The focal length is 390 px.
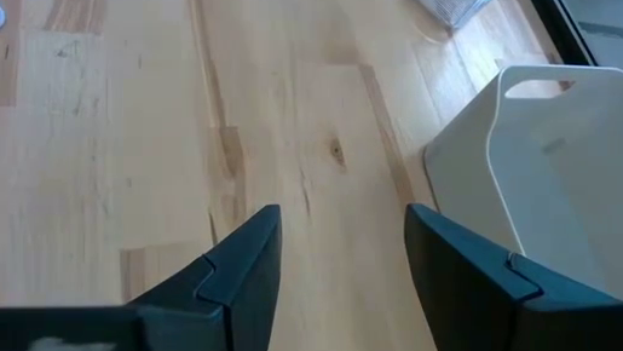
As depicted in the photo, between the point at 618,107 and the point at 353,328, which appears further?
the point at 618,107

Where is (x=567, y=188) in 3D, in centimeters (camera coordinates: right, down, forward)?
(19.8, 1.0, 30.2)

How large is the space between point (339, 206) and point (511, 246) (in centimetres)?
9.5

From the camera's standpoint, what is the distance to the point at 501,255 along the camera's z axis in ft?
0.255

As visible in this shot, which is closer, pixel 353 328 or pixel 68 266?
pixel 68 266

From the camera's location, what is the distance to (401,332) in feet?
0.727

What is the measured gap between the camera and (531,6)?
405 mm

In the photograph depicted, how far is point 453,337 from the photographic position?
0.087m

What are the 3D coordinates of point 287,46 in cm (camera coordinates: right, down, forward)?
(-1.7, -9.0, 27.1)

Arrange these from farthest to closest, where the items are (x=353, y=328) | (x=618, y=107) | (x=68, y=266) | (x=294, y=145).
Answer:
(x=618, y=107)
(x=294, y=145)
(x=353, y=328)
(x=68, y=266)

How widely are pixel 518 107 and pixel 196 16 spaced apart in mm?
224

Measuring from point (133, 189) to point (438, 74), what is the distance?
240 mm

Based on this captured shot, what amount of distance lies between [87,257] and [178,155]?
2.60 inches

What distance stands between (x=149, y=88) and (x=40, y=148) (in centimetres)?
6.3

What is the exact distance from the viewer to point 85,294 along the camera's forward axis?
17.7 cm

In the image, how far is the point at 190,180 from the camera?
0.213 metres

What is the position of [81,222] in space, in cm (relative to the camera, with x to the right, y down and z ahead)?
(-10.9, 2.2, 18.7)

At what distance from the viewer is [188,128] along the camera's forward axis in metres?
0.223

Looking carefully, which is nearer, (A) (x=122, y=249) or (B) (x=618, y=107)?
(A) (x=122, y=249)

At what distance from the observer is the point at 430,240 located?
9.6cm

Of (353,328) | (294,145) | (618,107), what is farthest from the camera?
(618,107)

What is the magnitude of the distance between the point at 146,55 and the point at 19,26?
66mm

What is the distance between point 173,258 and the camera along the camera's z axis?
0.195 meters
